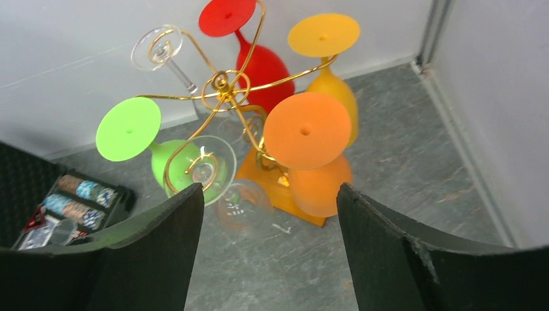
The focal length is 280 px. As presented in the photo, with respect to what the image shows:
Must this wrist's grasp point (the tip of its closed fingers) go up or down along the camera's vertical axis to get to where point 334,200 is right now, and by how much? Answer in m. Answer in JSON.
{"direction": "down", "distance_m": 0.035}

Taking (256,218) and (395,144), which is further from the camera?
(395,144)

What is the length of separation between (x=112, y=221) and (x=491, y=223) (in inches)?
29.02

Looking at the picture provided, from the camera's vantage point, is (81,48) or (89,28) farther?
(81,48)

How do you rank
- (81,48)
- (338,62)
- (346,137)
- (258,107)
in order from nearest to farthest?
(346,137)
(258,107)
(81,48)
(338,62)

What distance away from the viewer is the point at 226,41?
577mm

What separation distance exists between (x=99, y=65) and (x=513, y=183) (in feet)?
2.68

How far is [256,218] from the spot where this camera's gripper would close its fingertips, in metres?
0.19

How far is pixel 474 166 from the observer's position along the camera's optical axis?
0.51m

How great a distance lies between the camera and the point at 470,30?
0.48 meters

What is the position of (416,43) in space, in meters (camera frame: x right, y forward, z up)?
(0.322, 0.623, 0.254)

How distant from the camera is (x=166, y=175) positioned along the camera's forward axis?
0.848 feet

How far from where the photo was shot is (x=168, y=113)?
73.9 cm

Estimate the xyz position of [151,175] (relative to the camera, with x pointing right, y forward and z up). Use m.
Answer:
(-0.304, 0.696, -0.047)

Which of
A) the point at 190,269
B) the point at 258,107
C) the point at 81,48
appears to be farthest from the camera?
the point at 81,48

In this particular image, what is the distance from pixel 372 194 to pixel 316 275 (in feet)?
0.60

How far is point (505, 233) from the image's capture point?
45.2cm

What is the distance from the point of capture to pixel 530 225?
437 millimetres

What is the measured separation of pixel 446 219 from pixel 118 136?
51.8 centimetres

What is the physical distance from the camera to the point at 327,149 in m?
0.23

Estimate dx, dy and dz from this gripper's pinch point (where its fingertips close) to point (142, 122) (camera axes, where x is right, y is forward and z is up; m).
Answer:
(-0.134, 0.139, 0.052)

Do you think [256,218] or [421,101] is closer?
[256,218]

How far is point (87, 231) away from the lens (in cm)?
60.7

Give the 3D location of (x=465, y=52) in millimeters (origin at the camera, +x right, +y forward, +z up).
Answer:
(357, 516, 193)

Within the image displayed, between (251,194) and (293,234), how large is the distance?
0.25 m

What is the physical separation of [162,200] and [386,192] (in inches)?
19.32

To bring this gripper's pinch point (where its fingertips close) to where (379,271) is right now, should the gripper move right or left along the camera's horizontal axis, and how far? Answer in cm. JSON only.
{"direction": "right", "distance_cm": 3.6}
